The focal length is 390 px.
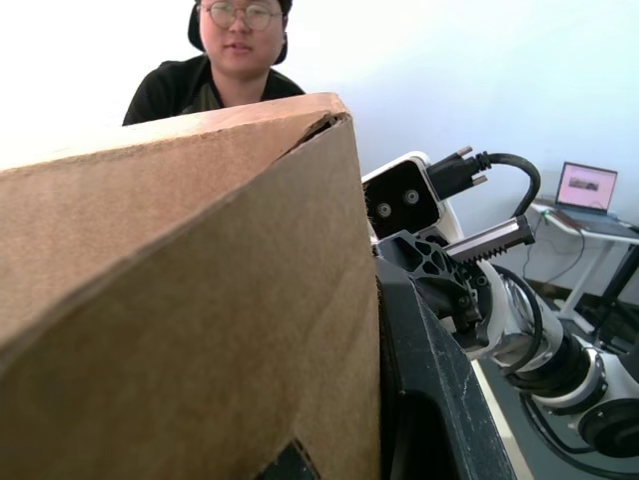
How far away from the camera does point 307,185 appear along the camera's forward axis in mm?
61

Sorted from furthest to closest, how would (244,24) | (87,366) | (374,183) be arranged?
(244,24), (374,183), (87,366)

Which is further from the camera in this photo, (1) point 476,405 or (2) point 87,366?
(1) point 476,405

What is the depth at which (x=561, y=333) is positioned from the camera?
0.305m

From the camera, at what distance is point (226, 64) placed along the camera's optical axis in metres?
0.862

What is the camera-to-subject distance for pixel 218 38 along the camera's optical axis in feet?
2.760

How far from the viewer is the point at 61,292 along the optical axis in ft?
0.187

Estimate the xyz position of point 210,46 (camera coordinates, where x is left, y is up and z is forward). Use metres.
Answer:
(0.241, 0.421, 0.855)

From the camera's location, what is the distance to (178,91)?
90.9 centimetres

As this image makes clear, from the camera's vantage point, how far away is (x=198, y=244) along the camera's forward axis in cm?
4.8

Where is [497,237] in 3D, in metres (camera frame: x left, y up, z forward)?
(-0.083, 0.001, 0.184)

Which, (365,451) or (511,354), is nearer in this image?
(365,451)

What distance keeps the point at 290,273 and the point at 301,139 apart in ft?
0.072

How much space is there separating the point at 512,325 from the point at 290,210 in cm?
27.2

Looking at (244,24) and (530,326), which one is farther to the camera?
(244,24)

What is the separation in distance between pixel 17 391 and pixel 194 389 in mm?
17

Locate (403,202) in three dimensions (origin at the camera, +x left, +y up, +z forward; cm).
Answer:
(-4.5, 2.0, 21.5)

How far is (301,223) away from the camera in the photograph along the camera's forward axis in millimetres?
60

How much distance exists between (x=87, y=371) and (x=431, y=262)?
16.1 cm

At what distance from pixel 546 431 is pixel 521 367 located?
0.099m

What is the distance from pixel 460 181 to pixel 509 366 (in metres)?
0.174

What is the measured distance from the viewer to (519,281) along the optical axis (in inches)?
11.47

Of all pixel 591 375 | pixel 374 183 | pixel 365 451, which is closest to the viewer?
pixel 365 451
